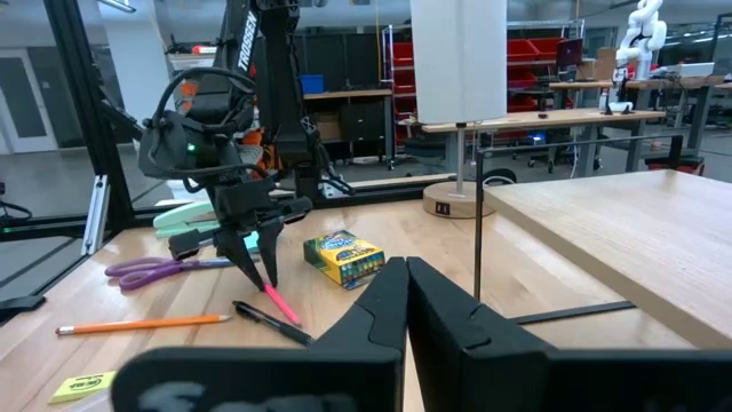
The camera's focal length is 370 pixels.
1. Can you see if the crayon box @ (x=347, y=258) is left of the fingertips? Return a boolean.
True
2. Where's the pink pen @ (x=270, y=291) relative to you, gripper frame, all three ways? Use a full sentence.
For the jaws to reach the pink pen @ (x=270, y=291), they need to travel 12.9 centimetres left, 19.6 centimetres down and 28.8 centimetres forward.
3. which direction should the robot hand go, and how much, to face the black pen @ (x=247, y=310) straight on
Use a full sentence.
Before approaching the black pen @ (x=247, y=310), the arm must first move 14.5 centimetres left and 19.7 centimetres down.
4. Teleop check — nudging the hand 60 centimetres forward, would it still be short of the crayon box @ (x=347, y=258)? Return a boolean.
False
5. How far would my fingertips travel in a straight line to get to the orange pencil @ (x=112, y=326)? Use a full sentence.
The separation between the fingertips and the orange pencil @ (x=112, y=326) measures 42.3 centimetres.
